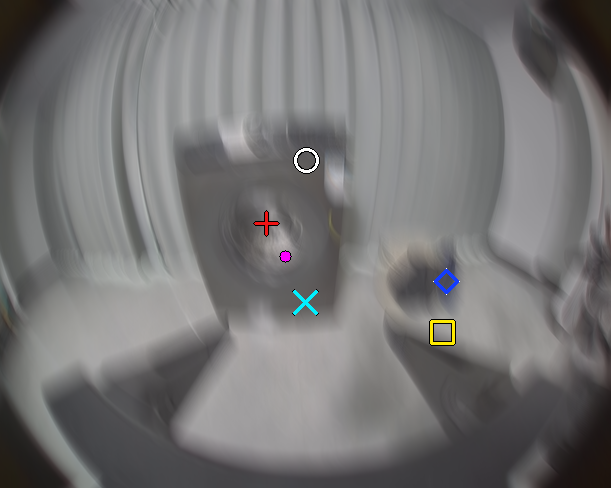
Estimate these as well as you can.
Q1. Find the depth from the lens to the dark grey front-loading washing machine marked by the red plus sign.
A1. 64 centimetres or so.

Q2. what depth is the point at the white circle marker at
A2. It's 48 centimetres away.

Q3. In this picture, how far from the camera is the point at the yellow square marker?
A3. Estimated at 62 centimetres.

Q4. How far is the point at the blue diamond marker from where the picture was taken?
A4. About 67 centimetres.

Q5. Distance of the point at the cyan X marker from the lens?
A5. That's 71 centimetres.

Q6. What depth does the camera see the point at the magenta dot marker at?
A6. I'd estimate 66 centimetres.

